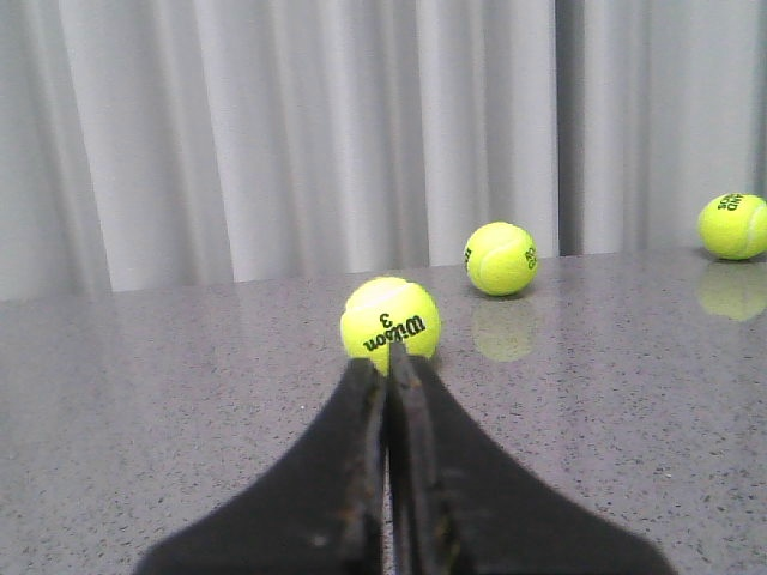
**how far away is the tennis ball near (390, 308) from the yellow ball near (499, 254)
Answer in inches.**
6.9 inches

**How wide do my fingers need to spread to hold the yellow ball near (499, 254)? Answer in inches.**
2.5 inches

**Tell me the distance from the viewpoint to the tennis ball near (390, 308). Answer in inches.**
14.8 inches

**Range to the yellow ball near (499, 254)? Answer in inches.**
20.3 inches

